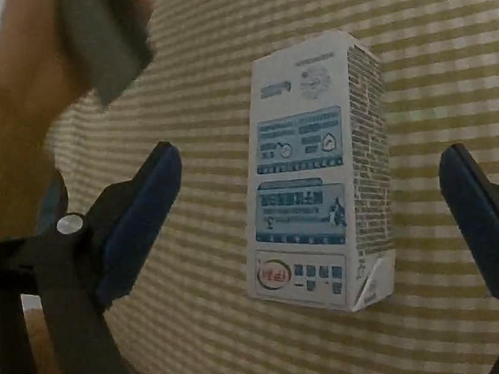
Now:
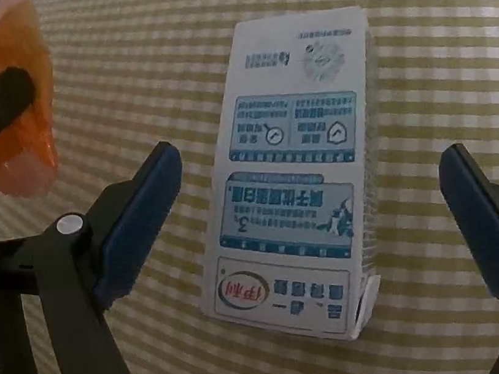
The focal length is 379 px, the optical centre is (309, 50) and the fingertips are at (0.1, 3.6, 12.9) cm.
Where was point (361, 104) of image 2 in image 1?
[346, 116]
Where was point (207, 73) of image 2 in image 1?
[239, 102]
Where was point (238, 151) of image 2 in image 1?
[262, 166]
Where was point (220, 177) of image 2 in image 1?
[252, 187]
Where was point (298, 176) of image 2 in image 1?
[304, 180]
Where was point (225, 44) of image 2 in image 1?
[249, 76]
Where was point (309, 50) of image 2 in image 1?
[304, 76]
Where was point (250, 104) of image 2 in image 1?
[267, 127]
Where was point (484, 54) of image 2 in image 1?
[476, 41]
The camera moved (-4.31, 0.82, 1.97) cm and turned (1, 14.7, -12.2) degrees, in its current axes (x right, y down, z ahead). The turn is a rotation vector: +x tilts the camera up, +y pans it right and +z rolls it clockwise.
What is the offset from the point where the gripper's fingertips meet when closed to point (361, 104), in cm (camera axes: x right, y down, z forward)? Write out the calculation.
In image 1: (346, 116)
Lens distortion: small
Without the rotation = (346, 116) rotated by (-1, -14.7, 12.2) degrees = (233, 120)
Parallax in x = 233 - 361 = -128 px
Pixels from centre = 233 - 309 = -76 px
Depth = (focal length × move right - pixels from centre × move ahead) / parallax = (379 × (-4.31) - (-76) × 1.97) / (-128) = (-1633.49 - (-149.72)) / (-128) = -1483.77 / (-128) = 11.6 cm
Right of the camera = (x - centre x) × depth / focal length = (361 - 309) × 11.6 / 379 = 1.6 cm
Down from the camera = (y - centre y) × depth / focal length = (104 - 50) × 11.6 / 379 = 1.7 cm
From the fingertips = (right, down, depth) - fingertips = (1.6, 1.7, 11.6) - (0.1, 3.6, 12.9) = (1.5, -1.9, -1.3) cm
If I closed now, would that point be between the fingertips? no
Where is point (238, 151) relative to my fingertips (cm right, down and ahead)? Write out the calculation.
In image 1: (262, 166)
Lens distortion: small
Without the rotation = (262, 166) rotated by (-1, -14.7, 12.2) degrees = (131, 158)
Parallax in x = 131 - 238 = -107 px
Pixels from centre = 131 - 309 = -178 px
Depth = (focal length × move right - pixels from centre × move ahead) / parallax = (379 × (-4.31) - (-178) × 1.97) / (-107) = (-1633.49 - (-350.66)) / (-107) = -1282.83 / (-107) = 12.0 cm
Right of the camera = (x - centre x) × depth / focal length = (238 - 309) × 12.0 / 379 = -2.2 cm
Down from the camera = (y - centre y) × depth / focal length = (151 - 50) × 12.0 / 379 = 3.2 cm
From the fingertips = (right, down, depth) - fingertips = (-2.2, 3.2, 12.0) - (0.1, 3.6, 12.9) = (-2.3, -0.4, -0.9) cm
If I closed now, would that point be between the fingertips? maybe
